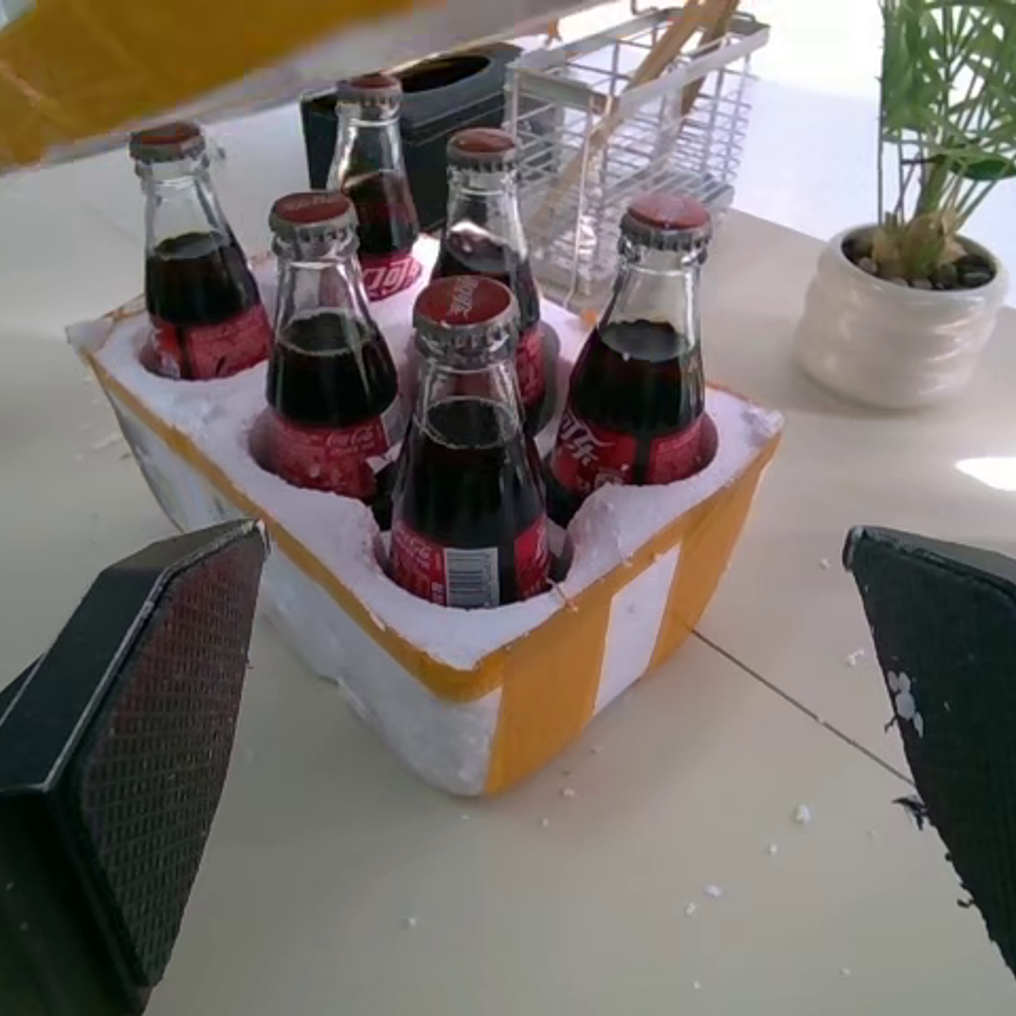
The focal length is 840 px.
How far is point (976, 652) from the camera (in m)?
0.077
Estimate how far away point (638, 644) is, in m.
0.320
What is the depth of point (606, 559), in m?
0.266
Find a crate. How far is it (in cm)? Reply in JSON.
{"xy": [477, 697], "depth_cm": 24.5}
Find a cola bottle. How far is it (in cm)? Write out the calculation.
Position in the image: (468, 530)
Endpoints: (469, 276), (469, 606)
Apparent span = 606 - 276 = 330 px
True span: about 9.9 cm
Depth = focal length * true span / apparent span = 840 * 9.9 / 330 = 25.2 cm
